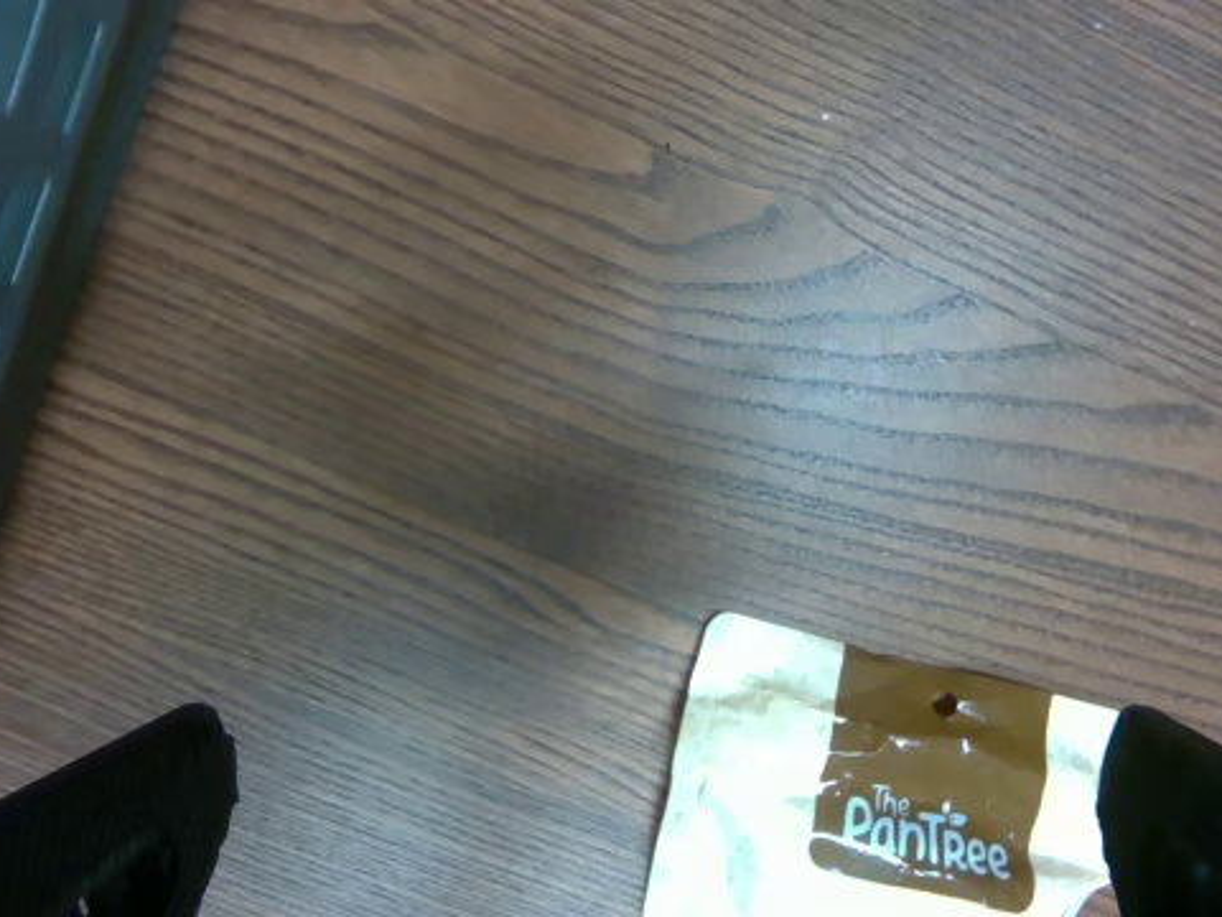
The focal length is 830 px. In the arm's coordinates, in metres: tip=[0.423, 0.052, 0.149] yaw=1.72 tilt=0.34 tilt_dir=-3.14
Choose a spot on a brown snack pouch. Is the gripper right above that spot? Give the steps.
Brown snack pouch: pixel (887, 778)
Where the gripper would land: (626, 509)
Offset right in the image: about 0.085 m
Offset up in the image: about -0.088 m
Image right, in the arm's axes = (cos(yaw), sin(yaw)) = (cos(1.72), sin(1.72)) = (-0.149, 0.989)
Image up, in the arm's axes = (-sin(yaw), cos(yaw)) = (-0.989, -0.149)
Move = offset right * image right + offset up * image up = 0.085 * (-0.149, 0.989) + (-0.088) * (-0.989, -0.149) = (0.074, 0.097) m
Goal = tip + move = (0.423, 0.052) + (0.074, 0.097) = (0.497, 0.149) m
Length of the move = sqrt(0.074^2 + 0.097^2) = 0.122 m
Lined up (within 0.02 m)? 0.122 >= 0.02, so no
